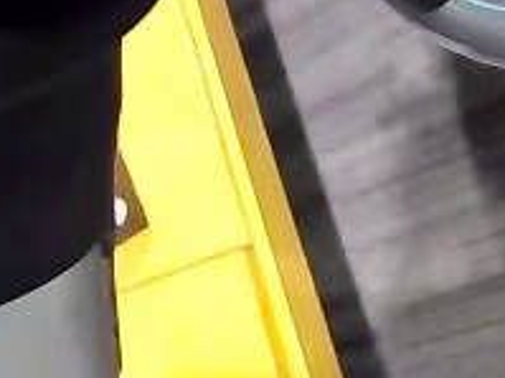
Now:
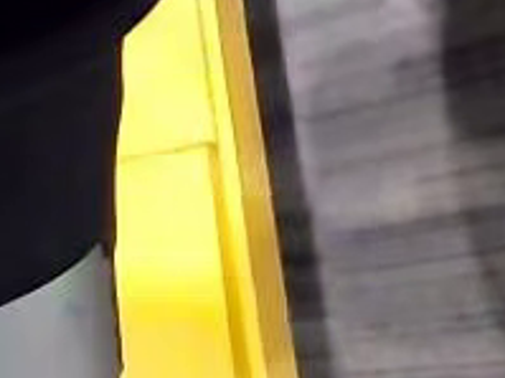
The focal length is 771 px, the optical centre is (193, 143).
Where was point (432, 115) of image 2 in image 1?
[463, 179]
